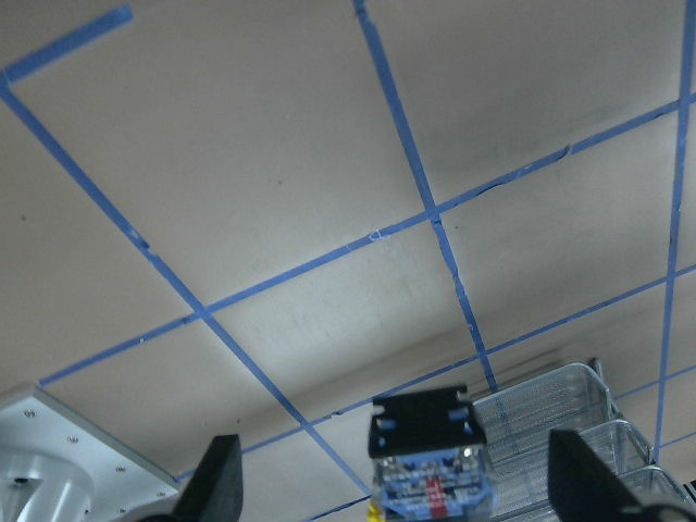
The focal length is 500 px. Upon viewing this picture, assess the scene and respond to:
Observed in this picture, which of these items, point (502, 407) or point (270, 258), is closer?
point (270, 258)

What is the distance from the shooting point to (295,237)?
0.452 meters

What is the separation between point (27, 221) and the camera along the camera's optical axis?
39.2 cm

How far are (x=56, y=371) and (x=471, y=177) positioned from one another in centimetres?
44.2

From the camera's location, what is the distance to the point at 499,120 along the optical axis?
1.370 feet

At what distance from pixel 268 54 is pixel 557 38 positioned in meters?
0.218

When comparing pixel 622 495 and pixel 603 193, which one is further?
pixel 603 193

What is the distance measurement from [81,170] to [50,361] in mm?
220

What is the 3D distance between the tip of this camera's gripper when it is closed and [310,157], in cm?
28.7

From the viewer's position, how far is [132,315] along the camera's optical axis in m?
0.473

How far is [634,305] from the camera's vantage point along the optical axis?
0.616m

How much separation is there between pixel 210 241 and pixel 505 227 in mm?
279

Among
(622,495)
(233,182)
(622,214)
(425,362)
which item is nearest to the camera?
(622,495)

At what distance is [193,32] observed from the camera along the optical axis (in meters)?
0.331

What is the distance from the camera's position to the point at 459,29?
0.364 metres

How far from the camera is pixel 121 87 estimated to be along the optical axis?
344 mm

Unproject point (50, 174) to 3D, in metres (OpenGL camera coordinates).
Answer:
(-0.222, 0.066, -0.373)

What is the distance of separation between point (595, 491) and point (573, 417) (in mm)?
689

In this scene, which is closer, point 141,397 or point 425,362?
point 141,397

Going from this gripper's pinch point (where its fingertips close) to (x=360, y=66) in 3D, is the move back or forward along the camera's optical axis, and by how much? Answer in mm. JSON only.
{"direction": "forward", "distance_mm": 207}

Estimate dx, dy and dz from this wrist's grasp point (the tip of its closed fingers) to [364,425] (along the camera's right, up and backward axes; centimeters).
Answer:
(0.6, -15.8, -50.8)

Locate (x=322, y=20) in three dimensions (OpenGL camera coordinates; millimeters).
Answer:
(-19, 165, -342)

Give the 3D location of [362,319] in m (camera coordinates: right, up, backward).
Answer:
(0.012, -0.060, -0.537)

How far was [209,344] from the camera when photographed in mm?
516

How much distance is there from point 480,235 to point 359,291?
0.433ft

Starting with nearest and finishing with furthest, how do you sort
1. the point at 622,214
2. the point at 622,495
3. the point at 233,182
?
the point at 622,495 < the point at 233,182 < the point at 622,214

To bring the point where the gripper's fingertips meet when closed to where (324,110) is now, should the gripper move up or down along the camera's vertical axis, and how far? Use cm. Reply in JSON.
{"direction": "up", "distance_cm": 17.3}
